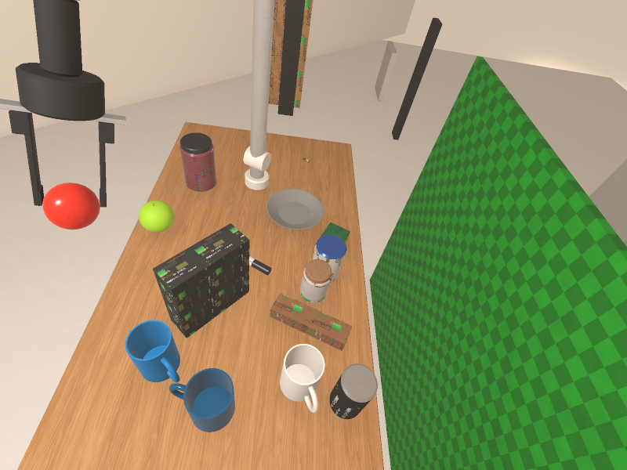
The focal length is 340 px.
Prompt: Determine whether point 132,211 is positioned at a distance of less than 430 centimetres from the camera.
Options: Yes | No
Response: Yes

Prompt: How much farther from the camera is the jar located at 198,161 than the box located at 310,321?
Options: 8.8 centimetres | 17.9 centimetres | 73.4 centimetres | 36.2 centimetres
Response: 17.9 centimetres

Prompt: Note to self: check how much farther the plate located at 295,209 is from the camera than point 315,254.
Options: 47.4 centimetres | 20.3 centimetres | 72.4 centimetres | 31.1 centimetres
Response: 20.3 centimetres

